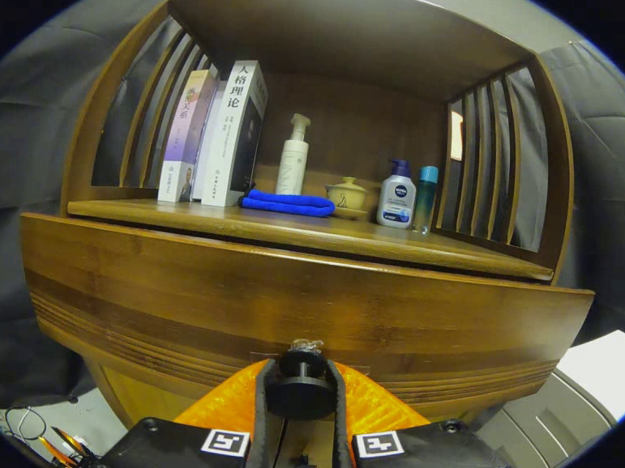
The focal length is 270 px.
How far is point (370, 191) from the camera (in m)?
0.51
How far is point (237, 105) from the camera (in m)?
0.29
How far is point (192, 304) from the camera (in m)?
0.16
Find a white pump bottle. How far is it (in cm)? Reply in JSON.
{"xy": [296, 147], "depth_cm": 40.1}
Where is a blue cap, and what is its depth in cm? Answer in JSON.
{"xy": [400, 169], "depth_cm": 41.7}
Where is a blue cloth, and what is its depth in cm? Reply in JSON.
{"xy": [288, 204], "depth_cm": 36.4}
